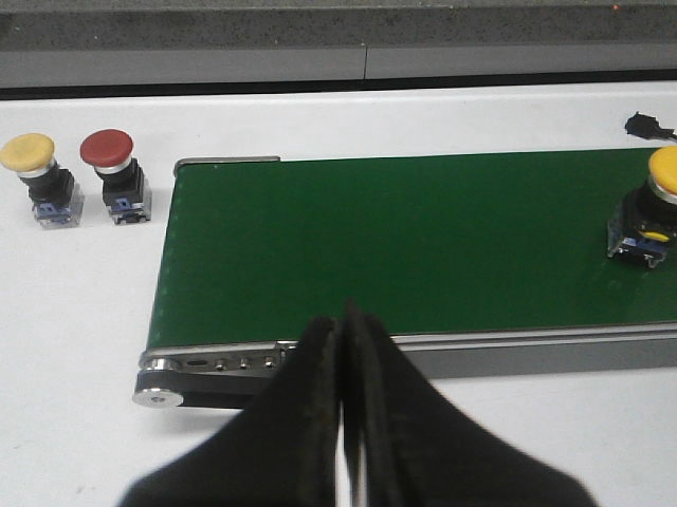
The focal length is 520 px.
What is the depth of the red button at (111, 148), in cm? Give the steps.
True span ≈ 3.7 cm
Edges: (80, 148), (131, 148)
Span in pixels = 131 - 80 = 51 px
Depth = focal length × true span / span in pixels = 520 × 3.7 / 51 = 37.7 cm
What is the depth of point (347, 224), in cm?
36.2
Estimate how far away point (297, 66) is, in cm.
54.1
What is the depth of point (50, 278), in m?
0.409
